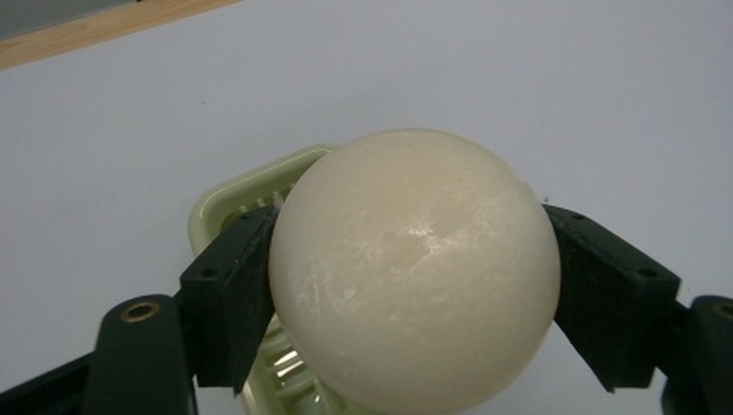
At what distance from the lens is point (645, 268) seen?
0.069m

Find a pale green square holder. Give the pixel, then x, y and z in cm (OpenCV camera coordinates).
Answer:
[234,199], at (-6.3, -0.4, 17.7)

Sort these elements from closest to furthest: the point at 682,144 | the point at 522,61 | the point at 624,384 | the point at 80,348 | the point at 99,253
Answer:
the point at 624,384
the point at 80,348
the point at 99,253
the point at 682,144
the point at 522,61

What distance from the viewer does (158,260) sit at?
0.635ft

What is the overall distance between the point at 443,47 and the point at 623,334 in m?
0.232

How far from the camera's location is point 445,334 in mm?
69

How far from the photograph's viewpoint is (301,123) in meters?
0.232

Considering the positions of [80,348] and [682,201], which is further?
[682,201]

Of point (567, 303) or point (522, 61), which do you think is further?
point (522, 61)

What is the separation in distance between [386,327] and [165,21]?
306mm

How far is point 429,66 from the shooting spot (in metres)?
0.251

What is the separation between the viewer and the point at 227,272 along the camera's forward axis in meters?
0.068

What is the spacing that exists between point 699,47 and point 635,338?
0.286 metres

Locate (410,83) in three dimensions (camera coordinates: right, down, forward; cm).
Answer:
(2.9, -8.1, 24.4)

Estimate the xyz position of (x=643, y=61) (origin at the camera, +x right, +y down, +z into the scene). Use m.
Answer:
(0.185, -0.098, 0.248)

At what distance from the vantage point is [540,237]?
0.079 m

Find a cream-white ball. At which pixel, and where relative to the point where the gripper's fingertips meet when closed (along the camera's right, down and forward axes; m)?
(414, 274), offset (-0.001, 0.005, -0.042)

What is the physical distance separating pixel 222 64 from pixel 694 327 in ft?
0.902

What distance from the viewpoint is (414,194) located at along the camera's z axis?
78mm
